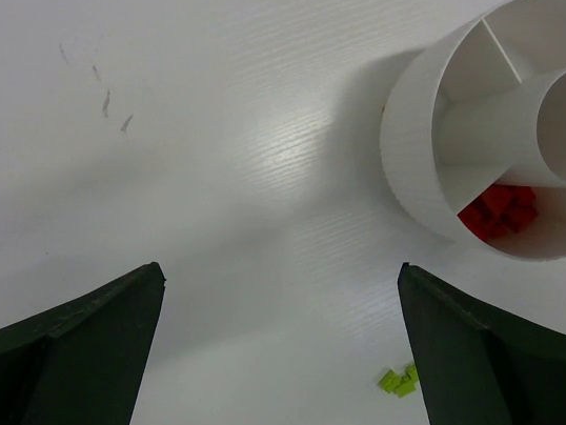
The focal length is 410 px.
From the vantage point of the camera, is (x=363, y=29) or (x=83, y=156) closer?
(x=83, y=156)

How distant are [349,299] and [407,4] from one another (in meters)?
0.223

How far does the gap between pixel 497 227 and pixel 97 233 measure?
0.904 ft

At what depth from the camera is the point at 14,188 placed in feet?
0.888

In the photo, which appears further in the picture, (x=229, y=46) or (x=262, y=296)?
(x=262, y=296)

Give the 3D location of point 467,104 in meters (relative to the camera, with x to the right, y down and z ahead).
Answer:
(0.120, -0.070, 0.265)

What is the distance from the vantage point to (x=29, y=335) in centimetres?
8.6

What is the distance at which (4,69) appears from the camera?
0.864ft

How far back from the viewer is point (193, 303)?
296mm

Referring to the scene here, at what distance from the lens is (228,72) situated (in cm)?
28.5

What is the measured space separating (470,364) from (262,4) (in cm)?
26.9

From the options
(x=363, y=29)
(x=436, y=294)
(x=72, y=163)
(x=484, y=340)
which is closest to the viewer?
(x=484, y=340)

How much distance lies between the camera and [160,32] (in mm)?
275

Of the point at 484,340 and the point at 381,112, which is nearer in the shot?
the point at 484,340

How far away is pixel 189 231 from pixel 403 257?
0.163m

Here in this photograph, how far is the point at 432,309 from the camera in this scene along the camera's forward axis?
11.2 centimetres

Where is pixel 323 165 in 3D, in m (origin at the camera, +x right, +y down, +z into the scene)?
(0.030, -0.034, 0.301)

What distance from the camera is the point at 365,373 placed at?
0.323 meters

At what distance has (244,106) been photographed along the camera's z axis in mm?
288

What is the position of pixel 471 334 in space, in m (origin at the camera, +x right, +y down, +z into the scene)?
(0.041, 0.026, 0.086)

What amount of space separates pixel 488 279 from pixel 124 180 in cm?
29.1

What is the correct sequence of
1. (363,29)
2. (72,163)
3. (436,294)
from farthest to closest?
1. (363,29)
2. (72,163)
3. (436,294)

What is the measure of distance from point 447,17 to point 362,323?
0.241 m
